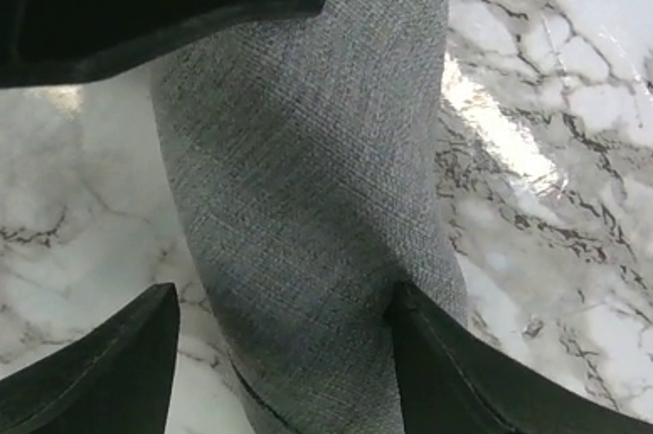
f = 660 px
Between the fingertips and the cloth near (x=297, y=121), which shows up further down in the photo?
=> The fingertips.
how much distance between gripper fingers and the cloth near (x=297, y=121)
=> Roughly 4.2 cm.
